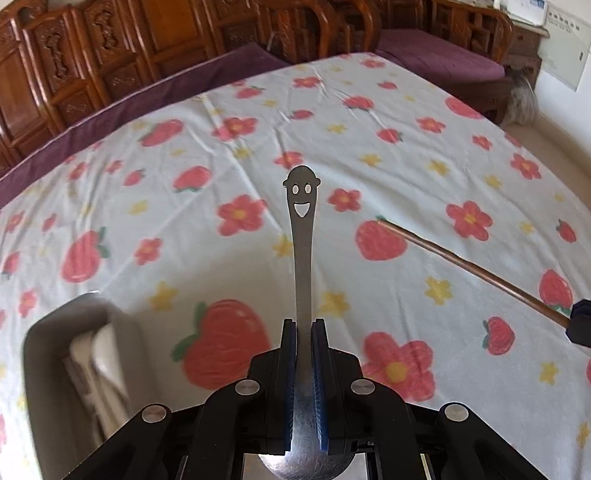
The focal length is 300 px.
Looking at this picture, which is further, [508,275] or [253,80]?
[253,80]

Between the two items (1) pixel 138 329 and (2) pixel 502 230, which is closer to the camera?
(1) pixel 138 329

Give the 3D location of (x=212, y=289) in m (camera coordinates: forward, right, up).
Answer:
(0.259, -0.074, -0.044)

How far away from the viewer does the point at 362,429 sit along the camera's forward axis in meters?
0.065

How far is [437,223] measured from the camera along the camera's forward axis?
278mm

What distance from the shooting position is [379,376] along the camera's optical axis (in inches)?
7.87

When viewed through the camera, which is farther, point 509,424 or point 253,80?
point 253,80

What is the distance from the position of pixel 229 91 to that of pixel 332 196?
0.343 m

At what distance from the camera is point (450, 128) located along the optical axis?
1.242 ft

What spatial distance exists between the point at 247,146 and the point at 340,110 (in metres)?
0.152

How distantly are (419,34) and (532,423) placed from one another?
1.385m

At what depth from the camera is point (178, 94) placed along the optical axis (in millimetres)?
792

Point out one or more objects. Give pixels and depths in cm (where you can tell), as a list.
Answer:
- strawberry-and-flower tablecloth (402, 141): 36.3 cm
- steel holder box (59, 361): 21.5 cm
- steel spoon (301, 258)

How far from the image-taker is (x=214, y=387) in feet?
0.677

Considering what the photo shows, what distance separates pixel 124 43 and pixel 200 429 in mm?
1228

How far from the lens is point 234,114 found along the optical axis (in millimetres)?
442

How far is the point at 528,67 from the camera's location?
3.335ft

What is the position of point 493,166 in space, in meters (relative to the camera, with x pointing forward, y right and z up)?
(0.325, 0.258, 0.100)
